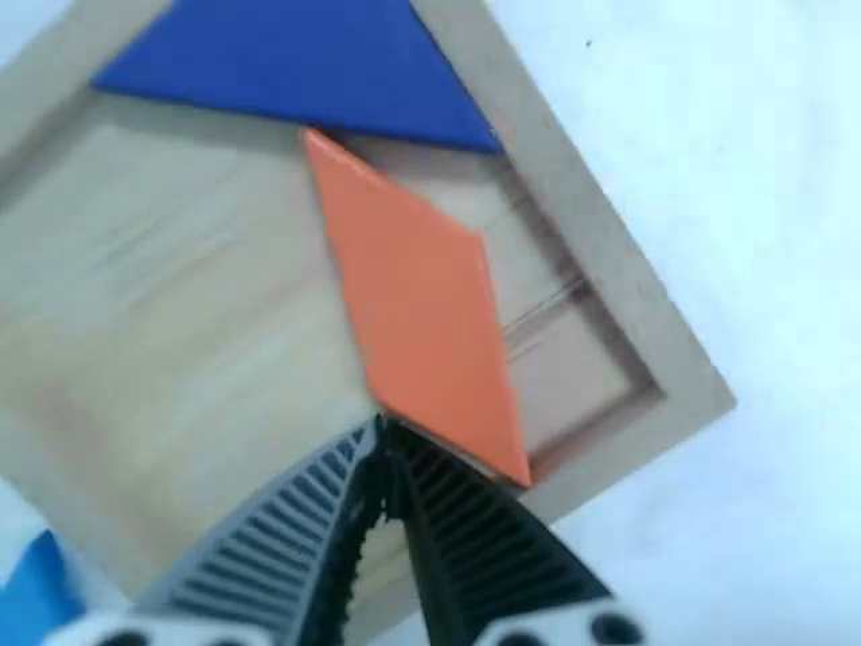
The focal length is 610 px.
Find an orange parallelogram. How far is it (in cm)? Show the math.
Position in the image: (424, 338)
Edges: (351, 324), (492, 289)
Size in pixels = sqrt((492 - 351)^2 + (324 - 289)^2) = 145 px
Actual size: about 2.6 cm
Distance = focal length * actual size / size in pixels = 610 * 2.6 / 145 = 10.9 cm
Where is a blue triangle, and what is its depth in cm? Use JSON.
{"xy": [289, 69], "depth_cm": 9.3}
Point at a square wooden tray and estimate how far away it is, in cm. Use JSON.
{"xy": [608, 257], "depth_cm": 10.3}
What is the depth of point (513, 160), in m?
0.10
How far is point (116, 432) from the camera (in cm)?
11.6
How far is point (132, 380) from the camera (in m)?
0.11
